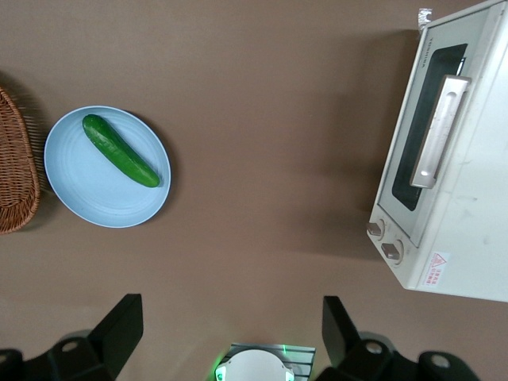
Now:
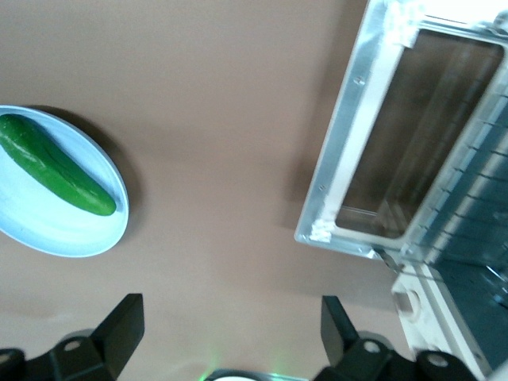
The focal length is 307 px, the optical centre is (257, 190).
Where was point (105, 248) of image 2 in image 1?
[146, 218]
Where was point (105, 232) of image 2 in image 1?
[149, 202]
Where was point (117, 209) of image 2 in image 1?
[160, 184]
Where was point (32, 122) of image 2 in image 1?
[107, 119]
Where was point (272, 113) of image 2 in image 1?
[269, 105]
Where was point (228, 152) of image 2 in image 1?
[241, 134]
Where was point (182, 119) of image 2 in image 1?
[210, 112]
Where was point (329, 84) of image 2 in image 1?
[303, 83]
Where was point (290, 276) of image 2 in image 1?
[289, 236]
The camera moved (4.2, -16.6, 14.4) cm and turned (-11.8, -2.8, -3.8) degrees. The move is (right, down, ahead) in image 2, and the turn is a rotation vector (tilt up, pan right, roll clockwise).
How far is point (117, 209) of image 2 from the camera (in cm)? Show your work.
In image 1: (160, 184)
Lens distortion: small
With the camera's turn undone = (160, 184) rotated by (11.8, 2.8, 3.8) degrees = (177, 114)
Shift in y = 114 - 209 = -95 px
Pixels from centre = 114 - 190 = -76 px
Depth = (focal length · move down - pixels from centre · move ahead) / shift = (307 · (-16.6) - (-76) · 14.4) / (-95) = (-5096.2 - (-1094.4)) / (-95) = -4001.8 / (-95) = 42.1 cm
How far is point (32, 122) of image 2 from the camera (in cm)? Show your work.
In image 1: (107, 119)
Lens distortion: small
With the camera's turn undone = (107, 119) rotated by (11.8, 2.8, 3.8) degrees = (122, 40)
Shift in x = 122 - 32 = 90 px
Pixels from centre = 122 - 257 = -135 px
Depth = (focal length · move right - pixels from centre · move ahead) / shift = (307 · 4.2 - (-135) · 14.4) / 90 = (1289.4 - (-1944)) / 90 = 3233.4 / 90 = 35.9 cm
